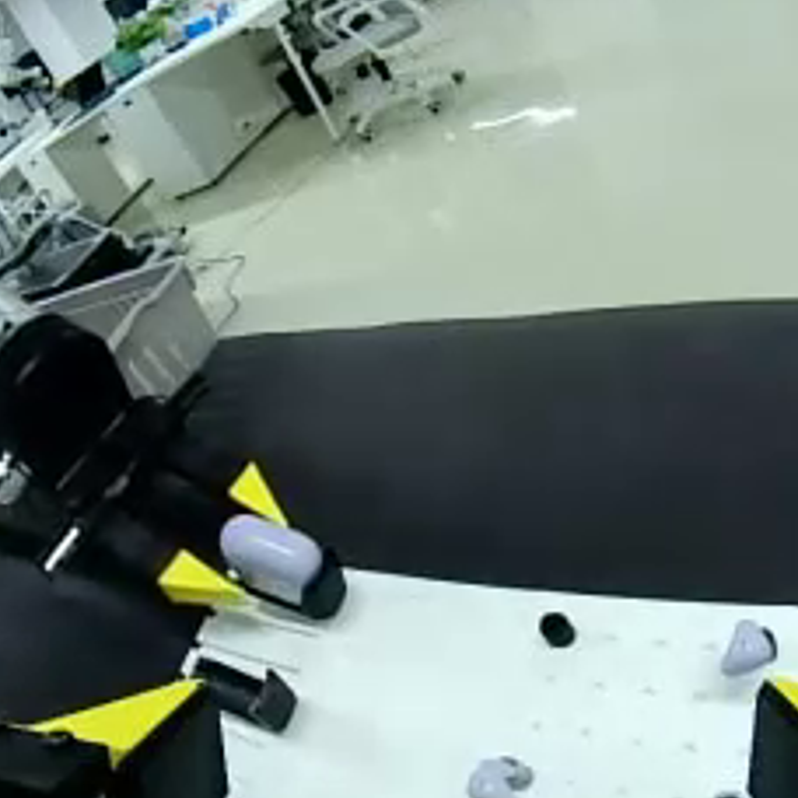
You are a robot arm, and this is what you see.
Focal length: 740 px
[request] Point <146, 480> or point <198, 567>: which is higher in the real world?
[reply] point <146, 480>
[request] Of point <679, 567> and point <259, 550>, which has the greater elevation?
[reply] point <259, 550>
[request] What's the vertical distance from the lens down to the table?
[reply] 10.2 inches
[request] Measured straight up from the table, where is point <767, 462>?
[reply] 0.0 inches
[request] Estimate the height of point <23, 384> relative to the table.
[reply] 6.3 inches
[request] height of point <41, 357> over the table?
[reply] 6.4 inches
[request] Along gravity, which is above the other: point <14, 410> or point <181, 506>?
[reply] point <14, 410>
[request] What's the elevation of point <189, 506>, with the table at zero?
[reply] 2.3 inches
